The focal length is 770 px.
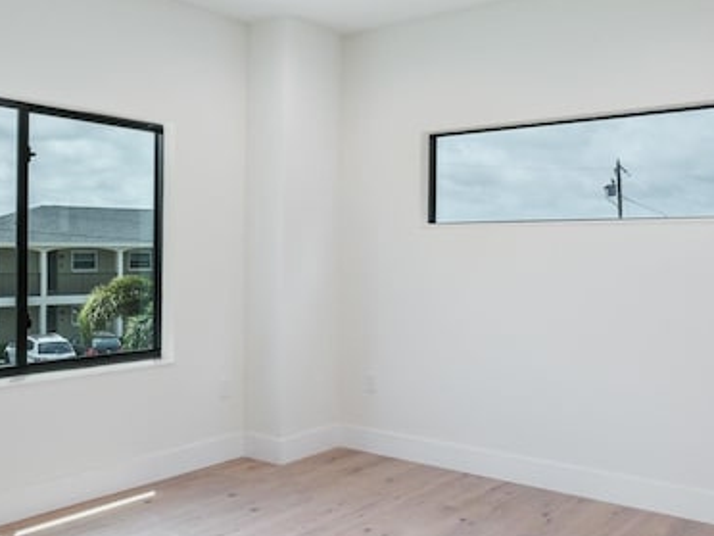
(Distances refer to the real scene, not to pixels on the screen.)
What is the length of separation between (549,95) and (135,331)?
2610 mm

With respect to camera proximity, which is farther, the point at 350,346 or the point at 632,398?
the point at 350,346

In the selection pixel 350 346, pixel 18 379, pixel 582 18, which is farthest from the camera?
pixel 350 346

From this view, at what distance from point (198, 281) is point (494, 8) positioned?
2294mm

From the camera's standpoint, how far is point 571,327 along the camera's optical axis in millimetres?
4229

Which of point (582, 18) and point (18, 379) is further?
point (582, 18)

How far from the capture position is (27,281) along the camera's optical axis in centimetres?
363

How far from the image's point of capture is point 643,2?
13.2 feet

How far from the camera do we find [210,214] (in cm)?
451

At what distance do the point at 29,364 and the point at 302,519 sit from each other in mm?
1508

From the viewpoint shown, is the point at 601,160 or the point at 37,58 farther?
the point at 601,160

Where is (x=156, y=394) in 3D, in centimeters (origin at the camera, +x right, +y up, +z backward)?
(-111, -70, -418)

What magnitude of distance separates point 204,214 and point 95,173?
0.72m

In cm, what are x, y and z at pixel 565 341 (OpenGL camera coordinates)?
(109, -38, -425)

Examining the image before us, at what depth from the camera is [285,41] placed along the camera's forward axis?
4622mm

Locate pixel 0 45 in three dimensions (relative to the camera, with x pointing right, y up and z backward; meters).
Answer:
(-1.63, 1.02, -3.38)

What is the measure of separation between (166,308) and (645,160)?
266 centimetres

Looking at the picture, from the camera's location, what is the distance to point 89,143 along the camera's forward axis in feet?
12.9

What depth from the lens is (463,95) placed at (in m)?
4.59

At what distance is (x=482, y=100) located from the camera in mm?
4528

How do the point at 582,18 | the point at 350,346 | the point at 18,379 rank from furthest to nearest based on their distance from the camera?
1. the point at 350,346
2. the point at 582,18
3. the point at 18,379

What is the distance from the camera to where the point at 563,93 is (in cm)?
426

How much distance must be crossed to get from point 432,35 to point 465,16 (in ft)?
0.74
